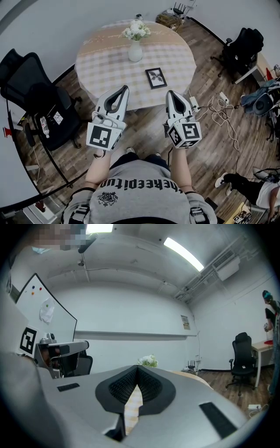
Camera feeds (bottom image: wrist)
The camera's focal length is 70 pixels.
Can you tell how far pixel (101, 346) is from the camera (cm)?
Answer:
128.8
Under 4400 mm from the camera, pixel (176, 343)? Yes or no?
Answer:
Yes
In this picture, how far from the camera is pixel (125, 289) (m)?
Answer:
1.668
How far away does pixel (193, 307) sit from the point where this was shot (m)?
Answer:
2.245
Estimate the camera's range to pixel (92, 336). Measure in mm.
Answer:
1276
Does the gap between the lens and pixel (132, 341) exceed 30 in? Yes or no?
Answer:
Yes
